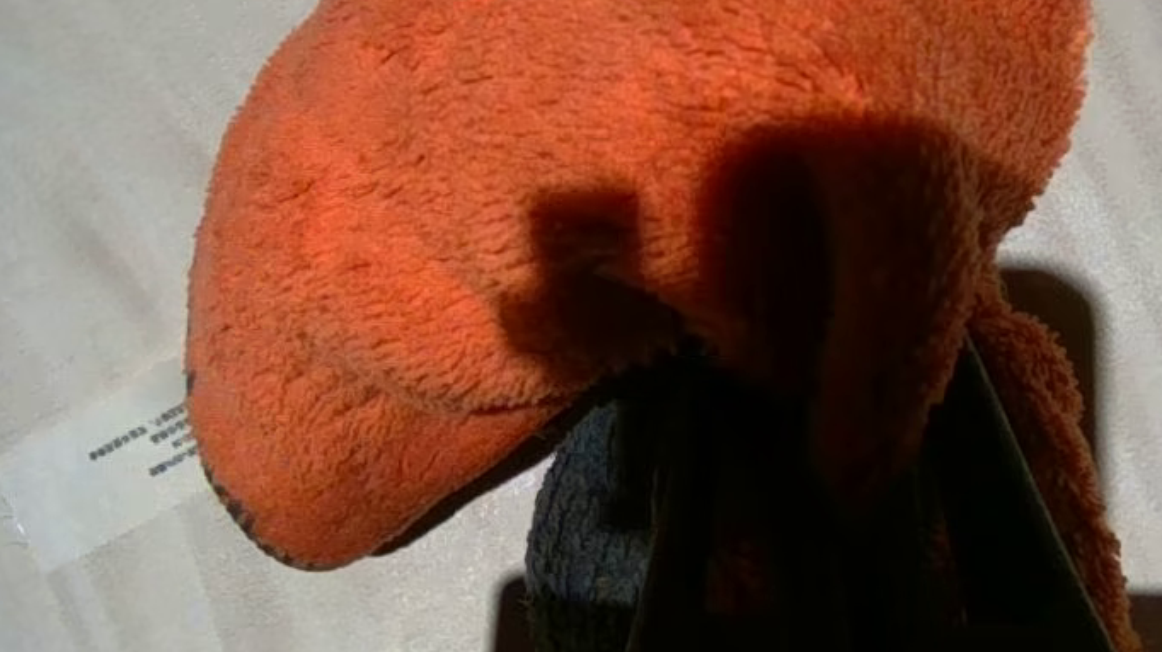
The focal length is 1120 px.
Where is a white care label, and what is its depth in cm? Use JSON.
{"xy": [96, 475], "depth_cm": 17.5}
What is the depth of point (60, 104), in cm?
17.9
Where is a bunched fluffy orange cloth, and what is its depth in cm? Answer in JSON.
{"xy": [658, 96], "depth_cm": 9.2}
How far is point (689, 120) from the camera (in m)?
0.092
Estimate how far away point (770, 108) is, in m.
0.091
